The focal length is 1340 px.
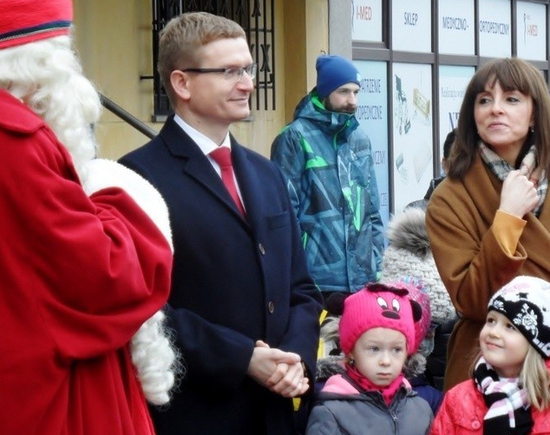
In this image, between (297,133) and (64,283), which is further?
(297,133)

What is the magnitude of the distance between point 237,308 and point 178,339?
9.4 inches

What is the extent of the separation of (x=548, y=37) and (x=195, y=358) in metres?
15.1

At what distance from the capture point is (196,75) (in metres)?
3.83

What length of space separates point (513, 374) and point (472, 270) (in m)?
0.35

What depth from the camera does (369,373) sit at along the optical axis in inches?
172

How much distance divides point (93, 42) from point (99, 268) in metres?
6.64

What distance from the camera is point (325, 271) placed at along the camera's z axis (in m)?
6.81

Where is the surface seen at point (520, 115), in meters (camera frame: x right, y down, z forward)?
(0.79, -0.33, 4.35)

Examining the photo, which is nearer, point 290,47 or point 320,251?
point 320,251

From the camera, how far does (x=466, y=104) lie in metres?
4.45

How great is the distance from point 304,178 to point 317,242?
1.07ft

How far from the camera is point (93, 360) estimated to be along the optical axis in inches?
110

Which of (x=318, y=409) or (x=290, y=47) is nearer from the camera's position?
(x=318, y=409)

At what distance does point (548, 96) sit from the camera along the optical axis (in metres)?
4.41

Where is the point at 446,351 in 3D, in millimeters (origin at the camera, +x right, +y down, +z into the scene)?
(672, 526, 5272)

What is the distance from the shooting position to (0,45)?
2752 mm

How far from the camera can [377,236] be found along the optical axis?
720 cm

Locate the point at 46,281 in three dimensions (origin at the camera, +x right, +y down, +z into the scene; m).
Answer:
(-0.46, 0.13, 2.67)

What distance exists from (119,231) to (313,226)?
4023mm

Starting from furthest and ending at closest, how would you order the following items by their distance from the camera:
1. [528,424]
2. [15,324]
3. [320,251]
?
[320,251], [528,424], [15,324]

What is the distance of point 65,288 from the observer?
2.69 m

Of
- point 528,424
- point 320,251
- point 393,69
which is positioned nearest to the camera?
point 528,424
